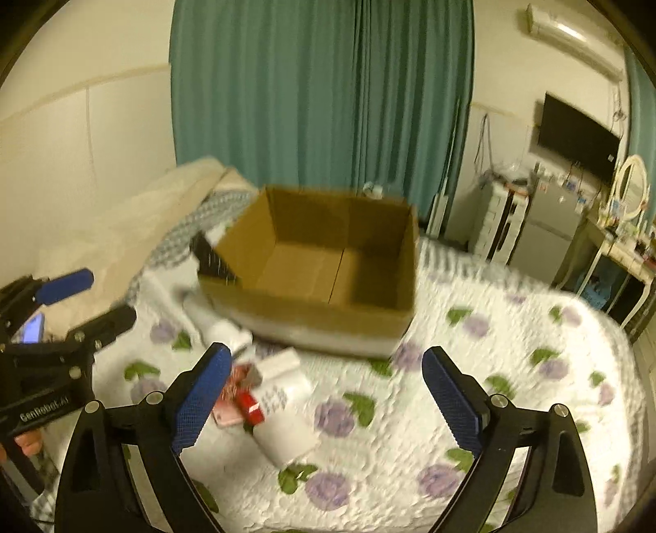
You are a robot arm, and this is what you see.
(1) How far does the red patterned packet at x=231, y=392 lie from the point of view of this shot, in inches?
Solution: 9.1
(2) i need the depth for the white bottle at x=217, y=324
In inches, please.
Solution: 10.0
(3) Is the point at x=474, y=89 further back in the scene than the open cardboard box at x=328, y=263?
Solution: yes
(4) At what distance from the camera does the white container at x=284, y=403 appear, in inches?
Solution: 8.6
